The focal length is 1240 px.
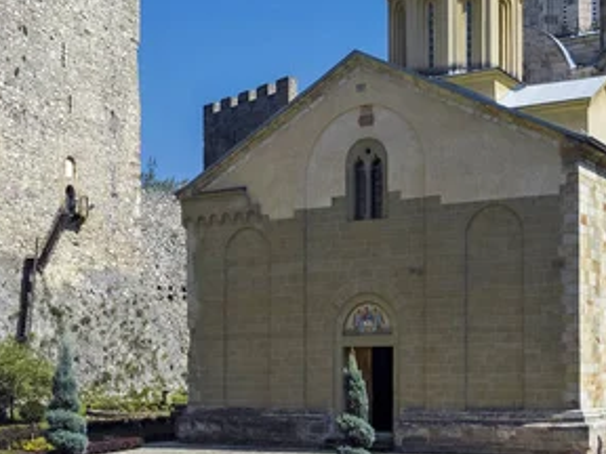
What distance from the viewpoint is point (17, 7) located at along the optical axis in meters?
36.1

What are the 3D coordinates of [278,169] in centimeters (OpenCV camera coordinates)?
(-53, -128, 2740)

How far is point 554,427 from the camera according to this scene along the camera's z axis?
23.1 meters

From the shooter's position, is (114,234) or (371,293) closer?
(371,293)

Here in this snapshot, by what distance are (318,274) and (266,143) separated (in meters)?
3.31

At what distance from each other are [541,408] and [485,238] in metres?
3.50

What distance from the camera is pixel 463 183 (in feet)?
81.7

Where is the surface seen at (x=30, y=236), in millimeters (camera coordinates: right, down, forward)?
(-7909, 267, 36213)

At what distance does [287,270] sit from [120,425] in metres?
5.94

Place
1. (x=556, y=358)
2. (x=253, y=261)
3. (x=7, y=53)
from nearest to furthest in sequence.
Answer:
(x=556, y=358) → (x=253, y=261) → (x=7, y=53)

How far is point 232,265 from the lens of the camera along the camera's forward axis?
27.9m

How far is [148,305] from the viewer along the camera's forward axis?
41.3 meters

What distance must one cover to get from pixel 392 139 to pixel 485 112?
224cm

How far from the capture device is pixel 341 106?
26655mm

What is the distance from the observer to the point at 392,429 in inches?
1014

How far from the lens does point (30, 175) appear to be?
36374 mm

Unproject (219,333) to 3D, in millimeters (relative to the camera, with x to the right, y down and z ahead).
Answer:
(-1844, 2355, 27735)

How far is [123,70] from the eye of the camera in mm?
41367

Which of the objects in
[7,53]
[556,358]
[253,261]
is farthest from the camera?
[7,53]

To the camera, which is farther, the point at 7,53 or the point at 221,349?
the point at 7,53

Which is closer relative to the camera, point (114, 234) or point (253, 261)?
point (253, 261)

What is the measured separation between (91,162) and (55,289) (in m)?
4.64

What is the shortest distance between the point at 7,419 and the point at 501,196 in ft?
46.8
